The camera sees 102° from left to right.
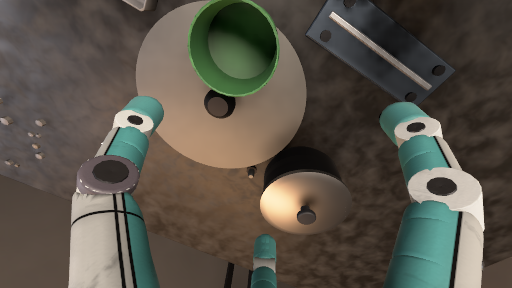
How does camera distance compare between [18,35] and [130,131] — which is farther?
[18,35]

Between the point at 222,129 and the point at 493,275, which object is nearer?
the point at 222,129

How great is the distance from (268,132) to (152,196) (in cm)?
41.3

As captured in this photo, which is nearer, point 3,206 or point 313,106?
point 313,106

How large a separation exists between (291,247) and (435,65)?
60.5cm

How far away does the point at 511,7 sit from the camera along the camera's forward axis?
0.319 meters

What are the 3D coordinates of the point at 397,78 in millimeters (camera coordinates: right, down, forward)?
(255, -118, 377)

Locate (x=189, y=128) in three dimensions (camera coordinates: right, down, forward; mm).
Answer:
(-133, -31, 419)

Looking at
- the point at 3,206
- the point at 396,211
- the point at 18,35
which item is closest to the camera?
the point at 18,35

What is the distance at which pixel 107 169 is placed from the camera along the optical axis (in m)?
0.060

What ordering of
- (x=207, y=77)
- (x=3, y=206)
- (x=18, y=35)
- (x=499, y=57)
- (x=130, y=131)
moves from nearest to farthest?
(x=130, y=131)
(x=207, y=77)
(x=499, y=57)
(x=18, y=35)
(x=3, y=206)

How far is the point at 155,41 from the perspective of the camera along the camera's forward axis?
33.7 cm

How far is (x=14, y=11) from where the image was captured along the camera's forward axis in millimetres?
372

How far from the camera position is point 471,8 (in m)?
0.323

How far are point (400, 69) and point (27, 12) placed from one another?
0.665m

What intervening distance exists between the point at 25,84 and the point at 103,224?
619mm

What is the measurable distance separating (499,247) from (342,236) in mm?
448

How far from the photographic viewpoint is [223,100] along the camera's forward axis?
358 mm

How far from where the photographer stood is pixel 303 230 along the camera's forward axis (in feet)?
1.481

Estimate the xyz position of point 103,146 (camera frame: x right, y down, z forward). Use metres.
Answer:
(-0.050, 0.001, 0.069)

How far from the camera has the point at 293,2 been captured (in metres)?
0.335

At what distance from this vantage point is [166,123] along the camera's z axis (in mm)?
416

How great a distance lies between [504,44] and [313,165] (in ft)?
1.204
